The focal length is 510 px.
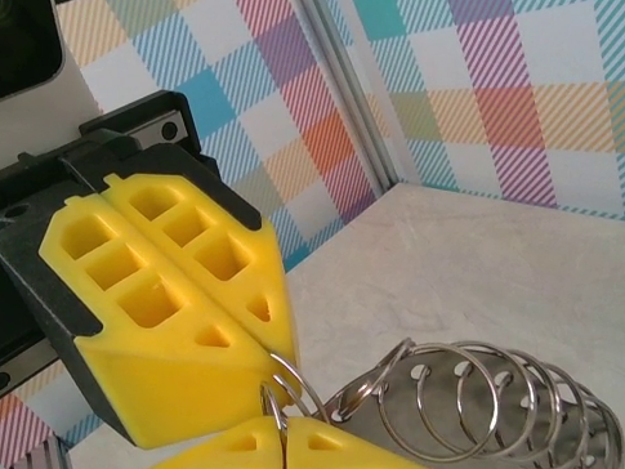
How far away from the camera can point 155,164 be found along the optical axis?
12.6 cm

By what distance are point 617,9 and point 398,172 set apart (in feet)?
1.578

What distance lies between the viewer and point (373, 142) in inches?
37.14

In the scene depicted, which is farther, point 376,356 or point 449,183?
point 449,183

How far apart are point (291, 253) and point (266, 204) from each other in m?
0.108

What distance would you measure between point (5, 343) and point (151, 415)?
64 millimetres

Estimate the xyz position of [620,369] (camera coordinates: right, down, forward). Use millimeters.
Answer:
(277, 122, 469)

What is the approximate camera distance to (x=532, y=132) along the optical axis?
675 mm

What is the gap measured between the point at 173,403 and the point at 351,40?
32.53 inches

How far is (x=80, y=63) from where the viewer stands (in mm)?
674

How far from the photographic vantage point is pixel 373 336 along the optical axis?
2.091 feet

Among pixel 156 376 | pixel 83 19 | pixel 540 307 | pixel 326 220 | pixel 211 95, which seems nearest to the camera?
pixel 156 376

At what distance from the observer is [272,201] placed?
2.890 ft

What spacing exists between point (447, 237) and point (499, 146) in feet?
0.478

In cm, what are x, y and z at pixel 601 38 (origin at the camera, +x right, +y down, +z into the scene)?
(29.2, -19.9, 54.1)

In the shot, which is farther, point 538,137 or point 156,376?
point 538,137

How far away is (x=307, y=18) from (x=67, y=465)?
2.539 ft

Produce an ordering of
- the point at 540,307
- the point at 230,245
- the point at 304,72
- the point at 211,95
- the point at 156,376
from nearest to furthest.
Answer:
the point at 156,376
the point at 230,245
the point at 540,307
the point at 211,95
the point at 304,72

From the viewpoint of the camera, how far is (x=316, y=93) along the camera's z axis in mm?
884

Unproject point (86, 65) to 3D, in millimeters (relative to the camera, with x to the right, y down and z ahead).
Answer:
(-309, -232, 679)

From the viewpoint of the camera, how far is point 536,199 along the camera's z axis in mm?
739

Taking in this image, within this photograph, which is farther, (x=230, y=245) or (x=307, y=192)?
(x=307, y=192)

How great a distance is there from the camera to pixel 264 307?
0.342 ft
